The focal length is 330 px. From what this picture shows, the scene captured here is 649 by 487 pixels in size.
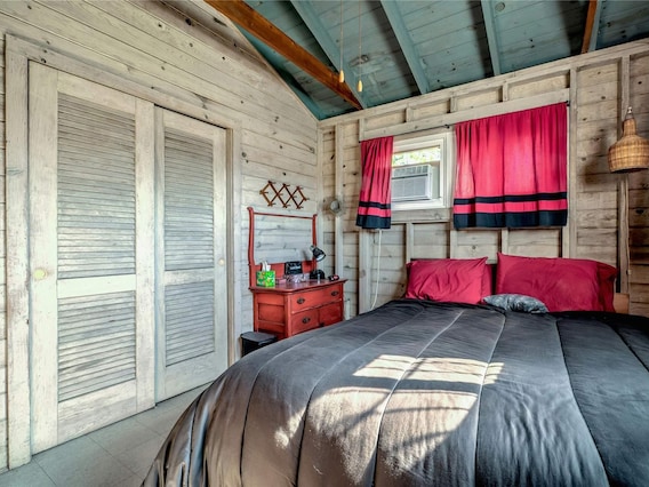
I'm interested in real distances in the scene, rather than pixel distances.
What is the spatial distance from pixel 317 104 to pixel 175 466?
344cm

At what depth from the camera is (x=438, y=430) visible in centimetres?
81

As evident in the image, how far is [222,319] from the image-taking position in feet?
9.21

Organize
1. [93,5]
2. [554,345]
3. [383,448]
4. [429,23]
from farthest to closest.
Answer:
[429,23] > [93,5] > [554,345] > [383,448]

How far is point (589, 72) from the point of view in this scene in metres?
2.38

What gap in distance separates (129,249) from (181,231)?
0.39m

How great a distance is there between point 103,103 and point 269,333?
6.59 ft

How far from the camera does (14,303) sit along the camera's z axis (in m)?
1.76

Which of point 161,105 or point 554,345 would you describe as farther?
point 161,105

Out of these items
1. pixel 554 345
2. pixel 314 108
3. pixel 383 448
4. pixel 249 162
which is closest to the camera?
pixel 383 448

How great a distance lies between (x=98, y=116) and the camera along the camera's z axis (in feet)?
6.89

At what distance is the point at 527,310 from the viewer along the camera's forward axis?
202 cm

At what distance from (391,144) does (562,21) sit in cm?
154

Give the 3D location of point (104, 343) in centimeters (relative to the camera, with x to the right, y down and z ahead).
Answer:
(-137, 63, 212)

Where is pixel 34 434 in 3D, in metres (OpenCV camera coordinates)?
(-1.54, 1.02, 1.84)

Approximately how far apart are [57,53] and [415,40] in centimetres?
246

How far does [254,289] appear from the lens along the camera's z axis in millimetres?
2892

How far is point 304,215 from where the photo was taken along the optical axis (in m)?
3.56

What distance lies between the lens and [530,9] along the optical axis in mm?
2251

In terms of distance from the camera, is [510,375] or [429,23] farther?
[429,23]

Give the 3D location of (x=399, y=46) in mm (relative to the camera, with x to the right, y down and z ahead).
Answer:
(644, -1682, 2772)

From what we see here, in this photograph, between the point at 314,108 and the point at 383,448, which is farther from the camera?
the point at 314,108

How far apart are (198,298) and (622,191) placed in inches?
127
